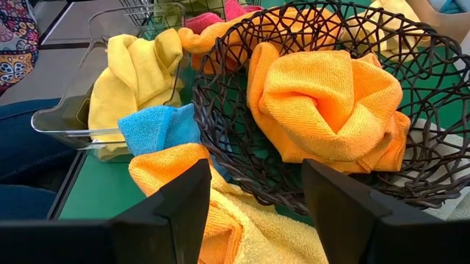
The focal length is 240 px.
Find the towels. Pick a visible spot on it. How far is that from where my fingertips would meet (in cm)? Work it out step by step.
Where the fingertips would meet: pixel (257, 173), depth ≈ 10.9 cm
Towels: pixel (322, 103), depth ≈ 24.9 cm
Ahead = object depth - fingertip depth = 24.9 - 10.9 = 14.0 cm
Right of the fingertips ≈ 8.2 cm
Down from the fingertips ≈ -4.9 cm
Distance = √(ahead² + right² + down²) = √(14.0² + 8.2² + (-4.9)²) = 16.9 cm
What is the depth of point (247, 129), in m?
0.360
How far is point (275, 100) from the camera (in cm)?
26.1
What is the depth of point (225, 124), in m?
0.338
